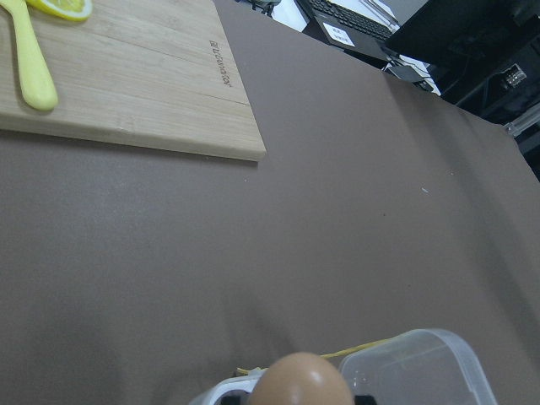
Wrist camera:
Question: For this image, determine the depth of point (x=472, y=208). (in mm) A rough figure will do. Return JSON.
Answer: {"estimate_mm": 678}

Question: Measure the straight-line distance from point (x=472, y=208) to point (x=477, y=75). (in mm) A rough figure will do. Return JSON.
Answer: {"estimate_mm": 443}

Question: Compute the depth of point (x=459, y=94) in camera coordinates. (in mm) A rough figure will do. Return JSON.
Answer: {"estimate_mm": 982}

Question: Find which of point (x=432, y=95) and point (x=187, y=179) lies farther from the camera. Return JSON.
Answer: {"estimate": "point (x=432, y=95)"}

Question: Give an estimate of the distance between point (x=207, y=261) and point (x=432, y=95). (in mm) A rough figure will do. Return JSON.
Answer: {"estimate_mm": 765}

